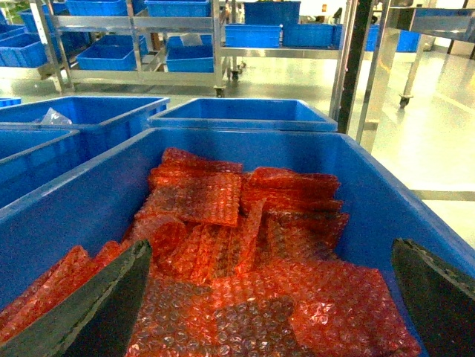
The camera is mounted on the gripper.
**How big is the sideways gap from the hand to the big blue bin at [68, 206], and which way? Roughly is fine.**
Left by 7 inches.

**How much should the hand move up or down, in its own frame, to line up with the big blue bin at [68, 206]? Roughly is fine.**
Down by 4 inches.

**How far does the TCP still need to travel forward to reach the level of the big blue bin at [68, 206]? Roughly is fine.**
6 inches.

